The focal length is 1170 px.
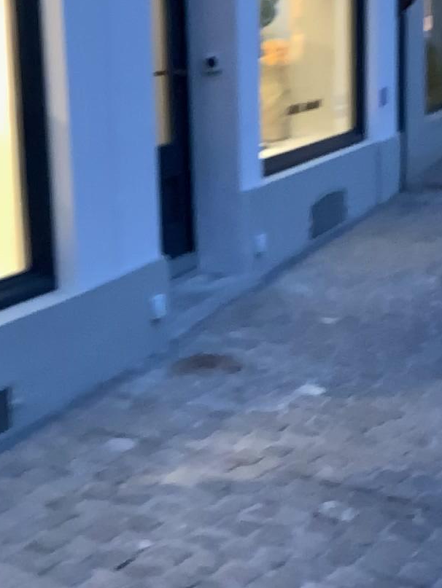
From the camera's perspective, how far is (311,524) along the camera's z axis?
3.07 meters

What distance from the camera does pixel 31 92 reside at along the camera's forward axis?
4.02 meters

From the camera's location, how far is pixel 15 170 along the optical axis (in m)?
4.08

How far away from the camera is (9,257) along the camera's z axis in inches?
166

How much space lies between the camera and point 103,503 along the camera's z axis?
3219 mm

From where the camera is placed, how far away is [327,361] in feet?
14.5

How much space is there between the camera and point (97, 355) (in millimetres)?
4177

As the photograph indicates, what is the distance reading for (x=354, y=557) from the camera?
290cm
